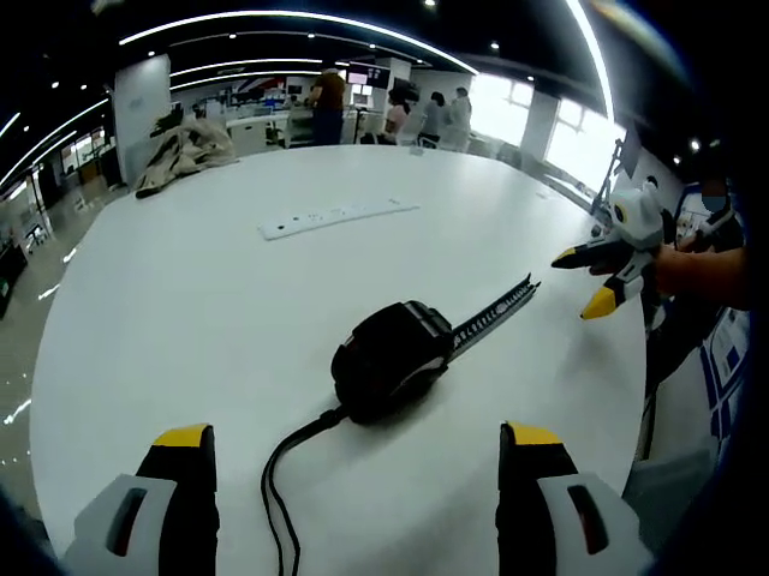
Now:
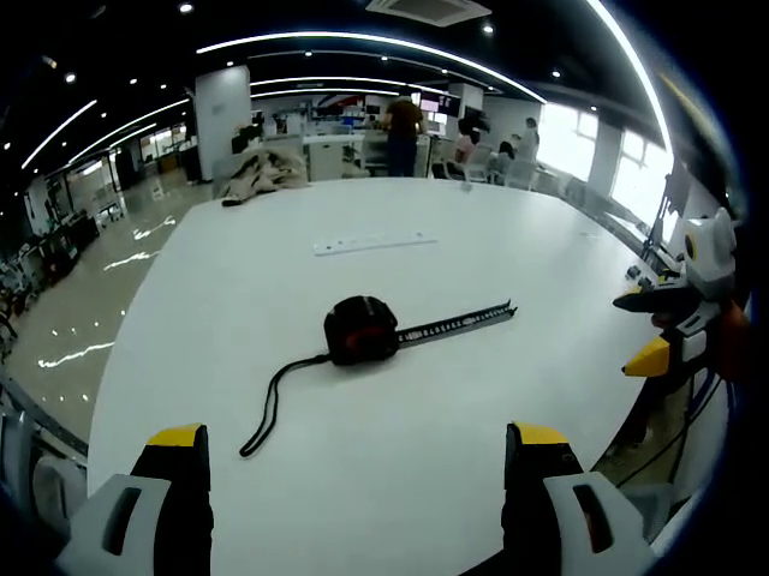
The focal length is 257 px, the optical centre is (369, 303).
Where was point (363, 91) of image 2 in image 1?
[285, 73]
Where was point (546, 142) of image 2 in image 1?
[478, 110]
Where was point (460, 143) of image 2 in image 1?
[391, 113]
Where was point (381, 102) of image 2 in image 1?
[303, 82]
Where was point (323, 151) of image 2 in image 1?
[245, 133]
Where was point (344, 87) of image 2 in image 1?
[266, 69]
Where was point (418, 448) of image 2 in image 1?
hidden
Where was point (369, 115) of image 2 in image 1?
[291, 96]
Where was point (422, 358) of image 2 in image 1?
[471, 373]
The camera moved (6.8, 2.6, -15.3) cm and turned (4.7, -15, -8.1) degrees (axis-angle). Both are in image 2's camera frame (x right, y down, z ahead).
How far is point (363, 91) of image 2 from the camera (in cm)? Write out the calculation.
Match in image 1: (285, 73)
Lens distortion: too large to triangulate
Depth ≈ 453.0 cm
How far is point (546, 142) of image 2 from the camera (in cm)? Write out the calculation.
Match in image 1: (478, 110)
Lens distortion: too large to triangulate
Depth ≈ 356.5 cm
